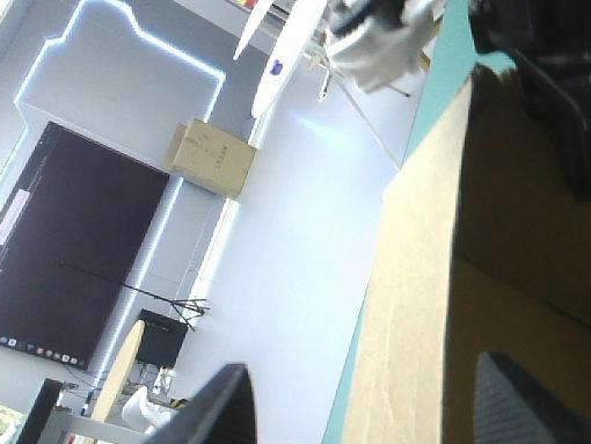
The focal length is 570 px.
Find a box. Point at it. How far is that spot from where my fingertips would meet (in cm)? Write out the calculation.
Where the fingertips would meet: pixel (365, 400), depth ≈ 12.0 cm
Box: pixel (211, 157), depth ≈ 625.5 cm
Forward = object depth - fingertip depth = 625.5 - 12.0 = 613.5 cm
Right of the fingertips ≈ -159.1 cm
Down from the fingertips ≈ -104.1 cm
Distance = √(forward² + right² + down²) = √(613.5² + (-159.1)² + (-104.1)²) = 642.3 cm
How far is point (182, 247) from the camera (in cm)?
610.9
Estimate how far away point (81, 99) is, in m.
5.88
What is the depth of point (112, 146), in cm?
591.4
